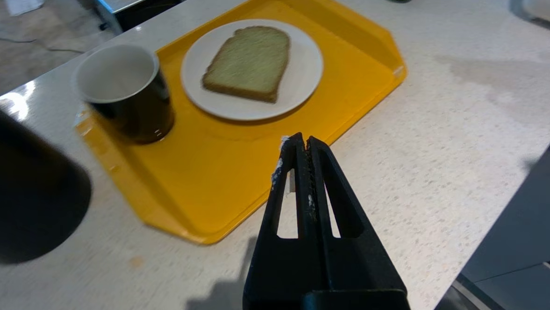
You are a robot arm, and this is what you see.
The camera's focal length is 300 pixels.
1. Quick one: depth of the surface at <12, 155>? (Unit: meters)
Around 0.257 meters.
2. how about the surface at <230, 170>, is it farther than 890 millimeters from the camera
No.
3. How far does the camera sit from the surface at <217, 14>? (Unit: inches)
About 21.2 inches.
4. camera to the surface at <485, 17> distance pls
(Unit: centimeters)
I'd estimate 52.4 centimeters.
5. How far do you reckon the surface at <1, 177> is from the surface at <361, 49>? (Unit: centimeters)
Roughly 46.9 centimeters in a straight line.
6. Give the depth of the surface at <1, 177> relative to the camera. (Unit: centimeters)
Somewhere near 25.5 centimeters.
